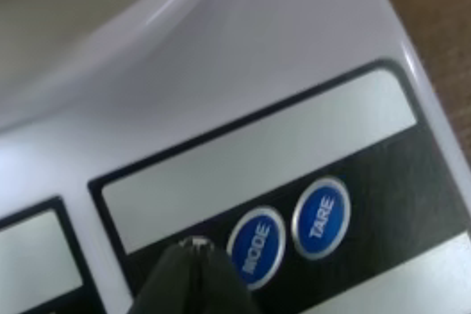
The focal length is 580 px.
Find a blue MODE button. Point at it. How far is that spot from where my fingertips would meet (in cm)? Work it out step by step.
Where the fingertips would meet: at (198, 277), depth ≈ 9.5 cm
Blue MODE button: at (257, 243), depth ≈ 11.1 cm
Ahead = object depth - fingertip depth = 11.1 - 9.5 = 1.6 cm
Right of the fingertips ≈ 1.1 cm
Down from the fingertips ≈ -0.1 cm
Straight-line distance = √(ahead² + right² + down²) = √(1.6² + 1.1² + (-0.1)²) = 1.9 cm
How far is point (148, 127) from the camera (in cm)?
11.2
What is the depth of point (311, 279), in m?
0.111
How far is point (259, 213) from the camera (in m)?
0.112
